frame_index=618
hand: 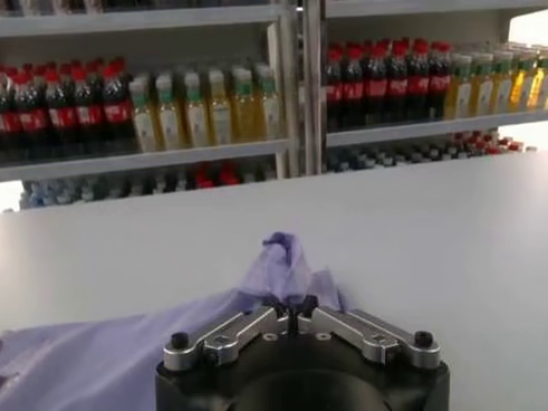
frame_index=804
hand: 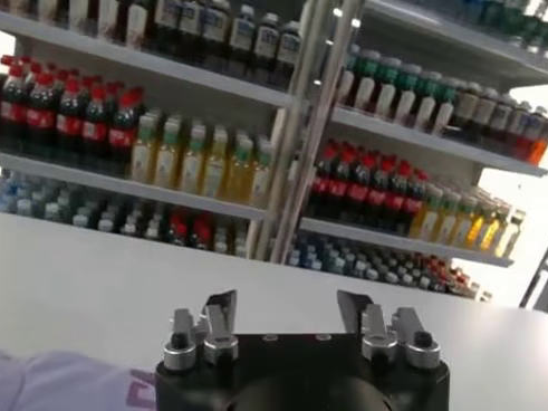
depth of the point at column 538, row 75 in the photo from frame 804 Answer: ~136.3 cm
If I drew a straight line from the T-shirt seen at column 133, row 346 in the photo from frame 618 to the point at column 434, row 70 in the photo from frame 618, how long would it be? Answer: ~117.3 cm
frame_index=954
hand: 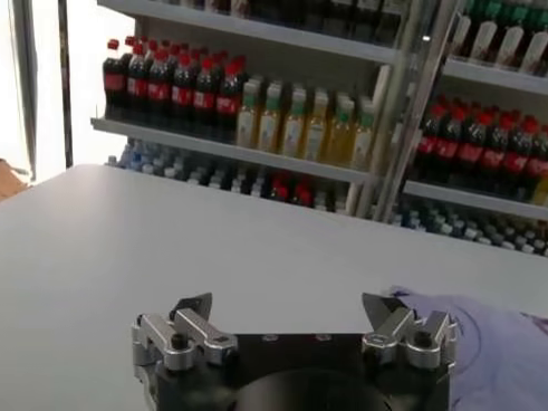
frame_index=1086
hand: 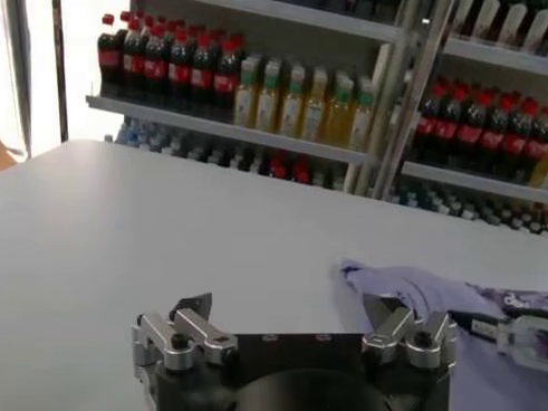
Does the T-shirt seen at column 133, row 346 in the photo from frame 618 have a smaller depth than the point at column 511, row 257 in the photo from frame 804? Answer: Yes
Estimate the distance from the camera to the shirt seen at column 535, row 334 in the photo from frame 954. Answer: ~40.3 cm
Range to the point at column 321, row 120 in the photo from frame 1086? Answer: ~114.2 cm
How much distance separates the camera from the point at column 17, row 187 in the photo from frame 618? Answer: ~144.3 cm
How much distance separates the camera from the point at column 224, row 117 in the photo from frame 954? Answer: ~113.9 cm
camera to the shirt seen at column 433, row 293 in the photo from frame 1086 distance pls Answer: ~40.8 cm
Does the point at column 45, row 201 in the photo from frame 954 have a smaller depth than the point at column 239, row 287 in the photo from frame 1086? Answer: No
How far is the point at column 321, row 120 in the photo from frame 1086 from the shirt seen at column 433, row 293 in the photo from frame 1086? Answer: ~81.9 cm
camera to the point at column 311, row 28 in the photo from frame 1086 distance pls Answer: ~131.2 cm
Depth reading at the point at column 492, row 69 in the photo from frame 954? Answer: ~102.2 cm
